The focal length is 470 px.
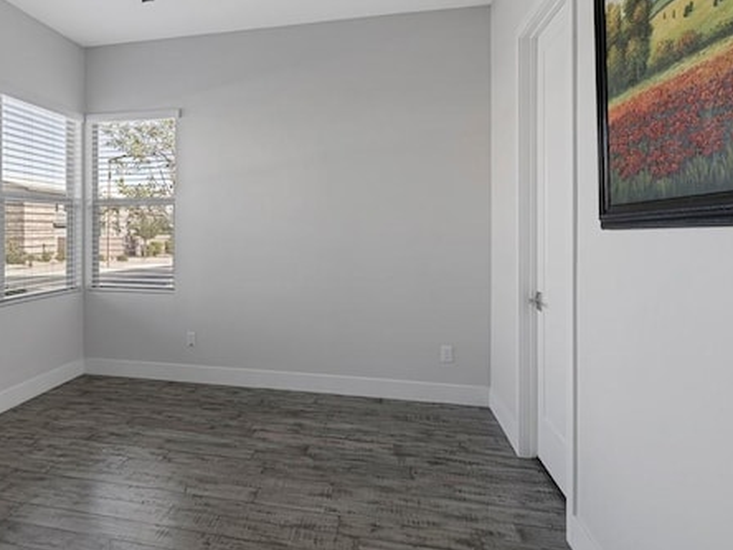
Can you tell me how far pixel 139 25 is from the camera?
348 centimetres

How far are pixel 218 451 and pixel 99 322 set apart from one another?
6.78 ft

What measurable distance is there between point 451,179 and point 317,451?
7.03 ft

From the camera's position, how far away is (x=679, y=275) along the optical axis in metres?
1.34

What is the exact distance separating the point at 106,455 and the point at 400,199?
2.61 meters

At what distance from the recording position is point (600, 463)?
1837 mm

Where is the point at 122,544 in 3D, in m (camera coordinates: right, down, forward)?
(-1.01, 1.11, 1.91)

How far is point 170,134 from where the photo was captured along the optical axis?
151 inches

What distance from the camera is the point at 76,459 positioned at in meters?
2.56

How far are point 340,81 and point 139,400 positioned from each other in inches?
115

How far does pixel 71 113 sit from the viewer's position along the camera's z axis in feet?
12.3

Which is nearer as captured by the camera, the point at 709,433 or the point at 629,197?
the point at 709,433

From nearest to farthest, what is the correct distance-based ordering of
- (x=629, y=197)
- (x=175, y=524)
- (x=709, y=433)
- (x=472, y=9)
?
1. (x=709, y=433)
2. (x=629, y=197)
3. (x=175, y=524)
4. (x=472, y=9)

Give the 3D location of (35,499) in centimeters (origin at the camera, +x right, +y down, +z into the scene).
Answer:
(-160, 109, 217)

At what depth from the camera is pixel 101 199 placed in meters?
3.97

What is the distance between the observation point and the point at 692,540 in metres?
1.33

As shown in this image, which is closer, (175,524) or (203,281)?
(175,524)

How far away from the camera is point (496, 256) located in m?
3.46

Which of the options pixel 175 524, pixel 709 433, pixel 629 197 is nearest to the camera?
pixel 709 433

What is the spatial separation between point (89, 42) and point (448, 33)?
3045 mm

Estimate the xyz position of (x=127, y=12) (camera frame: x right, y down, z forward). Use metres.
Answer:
(-1.82, -2.00, 3.26)

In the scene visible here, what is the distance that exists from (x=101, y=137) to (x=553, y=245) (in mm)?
3797

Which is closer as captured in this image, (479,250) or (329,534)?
(329,534)
